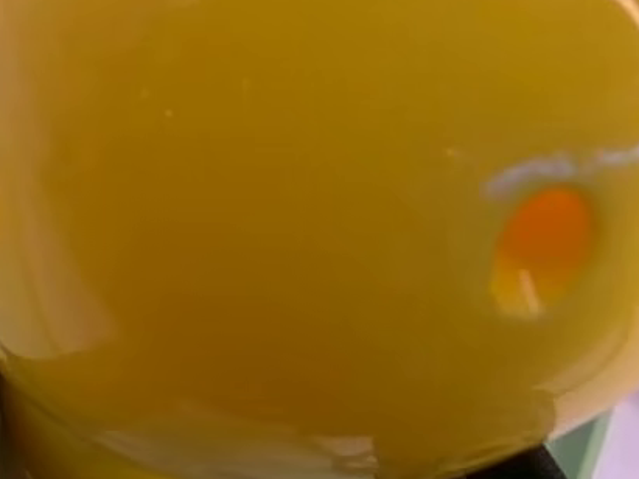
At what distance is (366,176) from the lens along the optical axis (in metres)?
0.07

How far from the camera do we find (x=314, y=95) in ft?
0.22

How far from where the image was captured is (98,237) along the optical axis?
7.1cm

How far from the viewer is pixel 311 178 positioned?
0.07m

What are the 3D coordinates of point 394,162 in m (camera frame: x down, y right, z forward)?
(-0.005, 0.004, 0.067)

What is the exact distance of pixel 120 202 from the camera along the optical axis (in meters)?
0.07

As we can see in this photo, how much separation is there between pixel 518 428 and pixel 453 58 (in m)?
0.03

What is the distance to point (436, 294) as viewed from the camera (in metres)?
0.07

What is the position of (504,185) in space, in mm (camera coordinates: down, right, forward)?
(-3, 11, 69)

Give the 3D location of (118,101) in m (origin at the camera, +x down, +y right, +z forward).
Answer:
(-0.009, -0.013, 0.067)

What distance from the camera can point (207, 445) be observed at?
0.261ft

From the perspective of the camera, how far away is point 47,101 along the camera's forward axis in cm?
6.9

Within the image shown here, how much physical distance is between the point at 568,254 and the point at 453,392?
1.2 centimetres

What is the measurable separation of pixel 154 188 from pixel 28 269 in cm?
1.4

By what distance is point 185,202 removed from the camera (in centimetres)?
6.9
